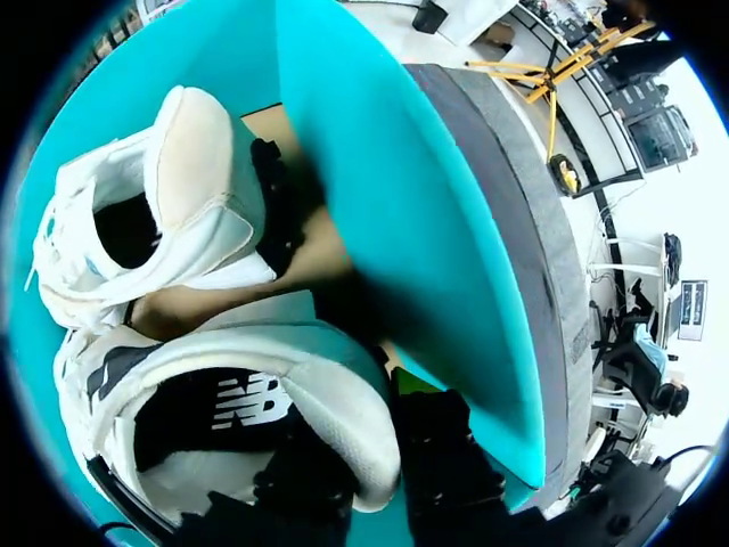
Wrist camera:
greater camera distance (the spot at pixel (227, 263), the spot at pixel (514, 203)) - the spot at pixel (514, 203)
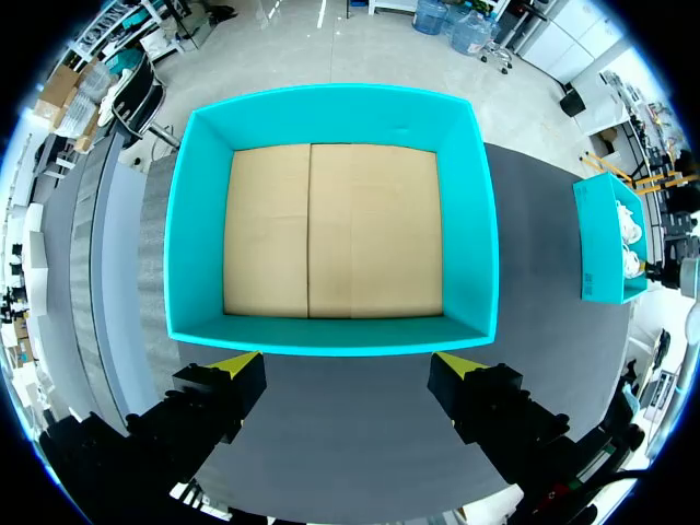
greater camera distance (the spot at pixel (176, 348), the spot at pixel (477, 105)) - the spot at pixel (477, 105)
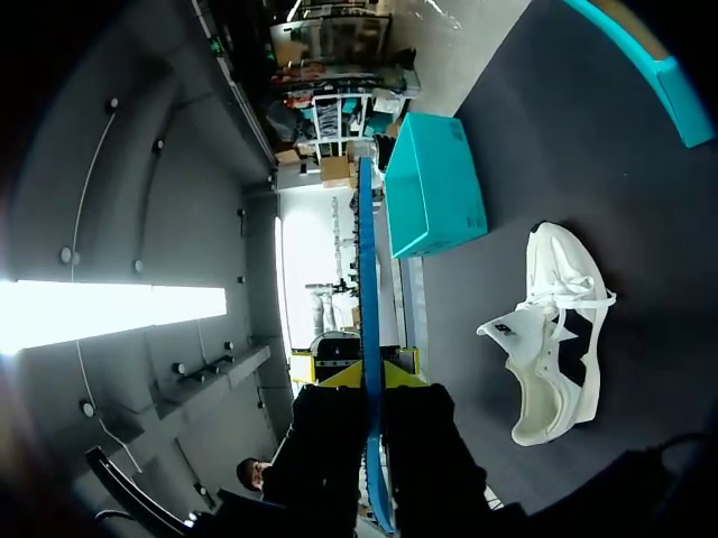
greater camera distance (the spot at pixel (352, 95), the spot at pixel (533, 434)) - the spot at pixel (352, 95)
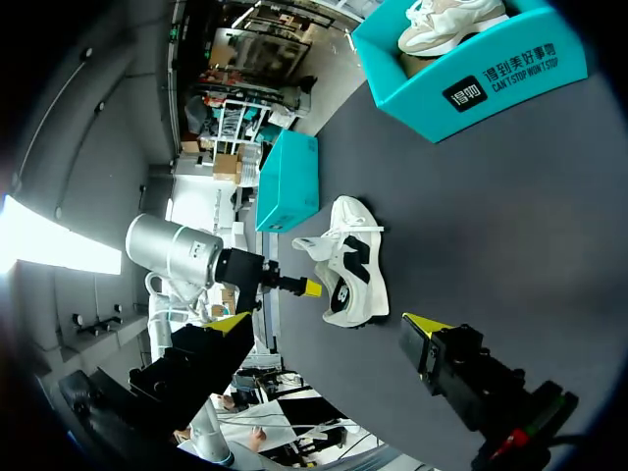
greater camera distance (the spot at pixel (449, 252), the spot at pixel (278, 75)) - the spot at pixel (278, 75)
